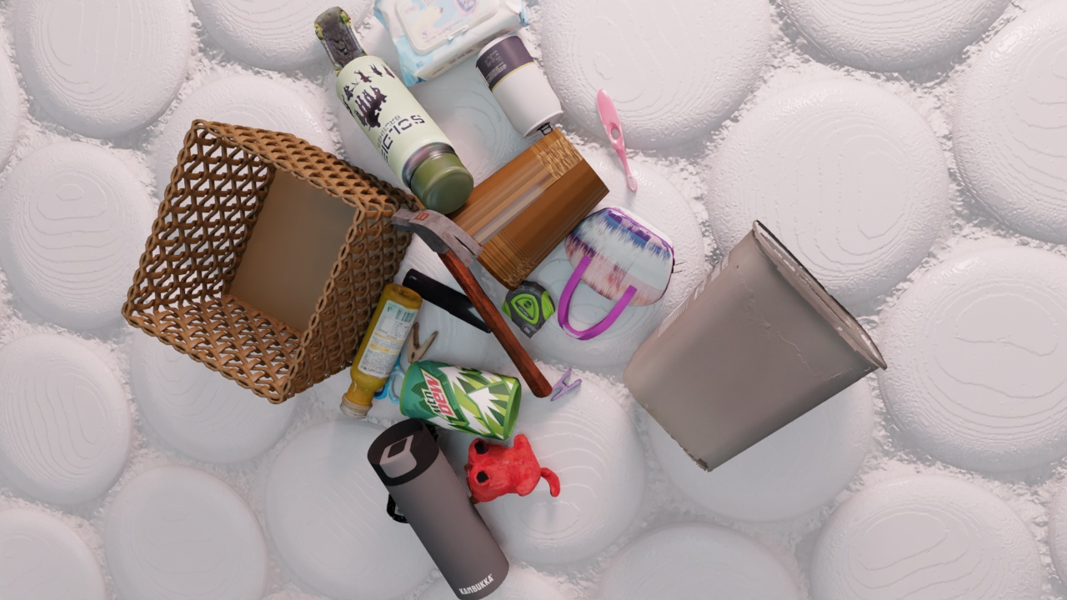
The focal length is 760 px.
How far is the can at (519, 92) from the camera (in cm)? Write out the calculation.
Edges: (490, 42), (547, 132)
Physical size across the line of sight: about 13.0 cm
Size in the image = sqrt((547 - 490)^2 + (132 - 42)^2) = 107 px
Depth = focal length * physical size / size in the image = 760 * 13.0 / 107 = 92.3 cm
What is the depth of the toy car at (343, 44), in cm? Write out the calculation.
Edges: (325, 9), (352, 60)
Physical size across the line of sight: about 7.4 cm
Size in the image = sqrt((352 - 325)^2 + (60 - 9)^2) = 58 px
Depth = focal length * physical size / size in the image = 760 * 7.4 / 58 = 97.0 cm
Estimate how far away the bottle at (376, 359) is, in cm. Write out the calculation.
Edges: (406, 287), (352, 417)
Physical size across the line of sight: about 18.7 cm
Size in the image = sqrt((406 - 352)^2 + (417 - 287)^2) = 141 px
Depth = focal length * physical size / size in the image = 760 * 18.7 / 141 = 100.8 cm
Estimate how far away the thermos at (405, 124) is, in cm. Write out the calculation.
Edges: (348, 62), (461, 207)
Physical size across the line of sight: about 22.1 cm
Size in the image = sqrt((461 - 348)^2 + (207 - 62)^2) = 184 px
Depth = focal length * physical size / size in the image = 760 * 22.1 / 184 = 91.3 cm
